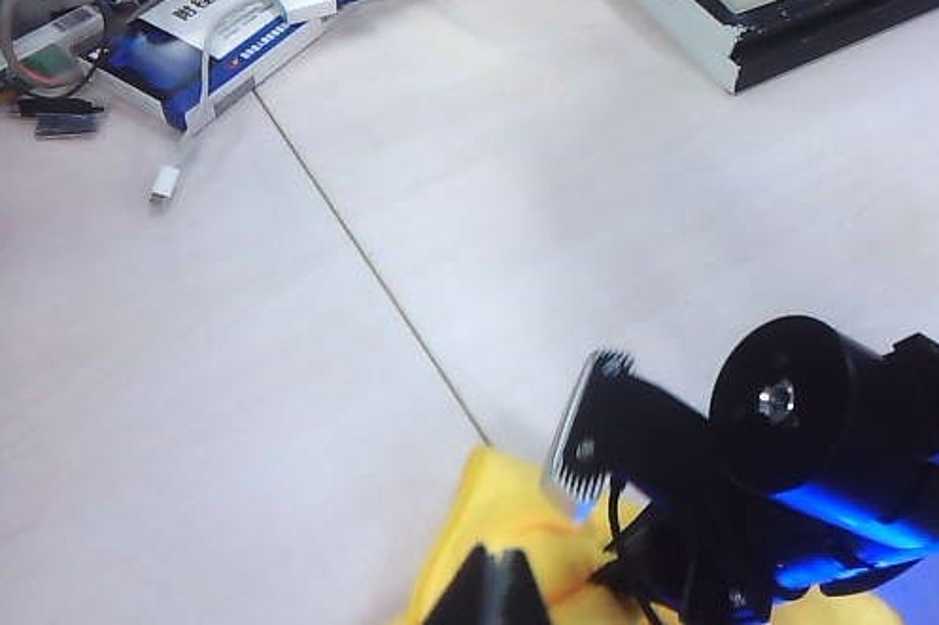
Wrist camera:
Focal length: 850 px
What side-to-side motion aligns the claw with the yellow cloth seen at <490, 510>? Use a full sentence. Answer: In the left-right direction, the yellow cloth seen at <490, 510> is displaced from the claw by 4.1 cm left.
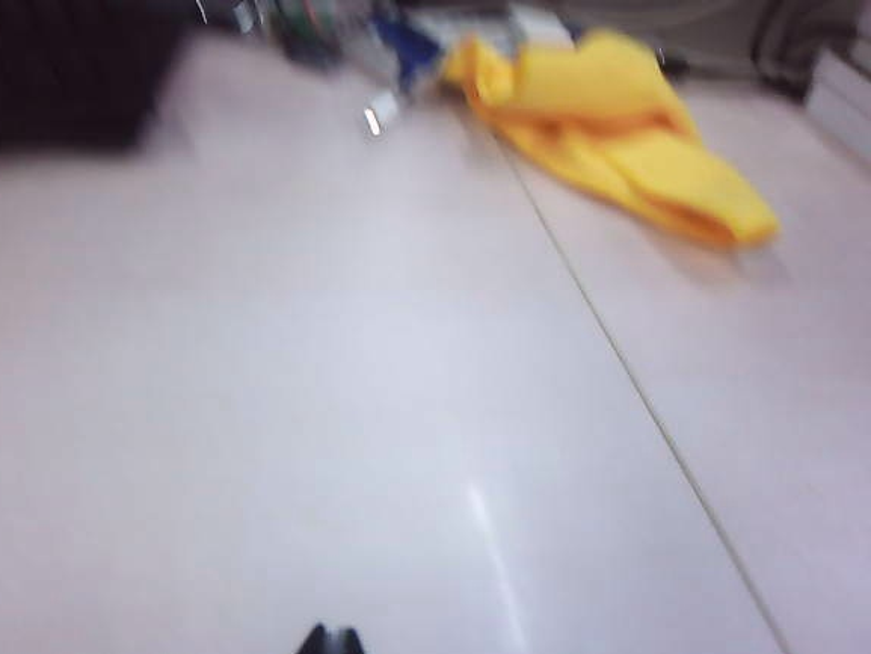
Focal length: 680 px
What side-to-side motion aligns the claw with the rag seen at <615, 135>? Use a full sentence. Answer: In the left-right direction, the rag seen at <615, 135> is displaced from the claw by 14.6 cm right.
